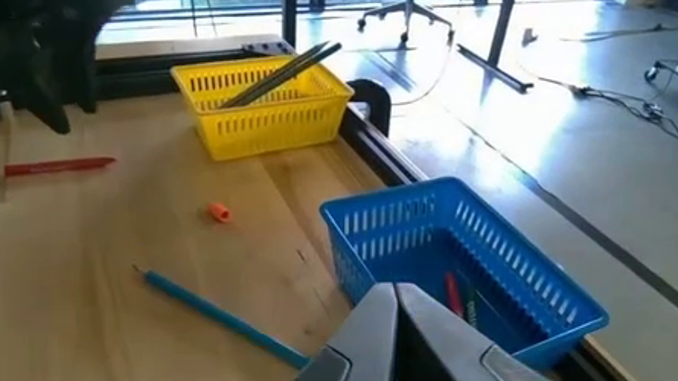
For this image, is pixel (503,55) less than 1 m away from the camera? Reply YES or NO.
NO.

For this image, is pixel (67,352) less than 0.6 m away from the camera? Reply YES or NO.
YES.

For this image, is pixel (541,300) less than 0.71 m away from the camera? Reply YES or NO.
YES.

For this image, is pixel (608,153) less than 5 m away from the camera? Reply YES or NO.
YES.

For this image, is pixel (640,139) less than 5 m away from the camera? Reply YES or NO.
YES.

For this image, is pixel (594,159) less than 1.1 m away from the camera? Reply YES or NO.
NO.

